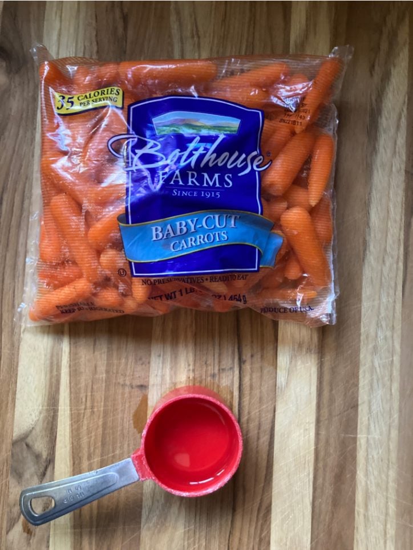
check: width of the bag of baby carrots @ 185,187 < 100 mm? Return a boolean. false
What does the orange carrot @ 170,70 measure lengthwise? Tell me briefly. About 60 mm, I think.
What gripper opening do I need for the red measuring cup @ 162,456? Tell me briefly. It measures about 52 mm.
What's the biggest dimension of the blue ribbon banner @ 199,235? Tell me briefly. Maybe 95 mm.
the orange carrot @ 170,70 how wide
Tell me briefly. Just about 13 mm.
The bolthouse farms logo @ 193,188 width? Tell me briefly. That'd be about 89 mm.
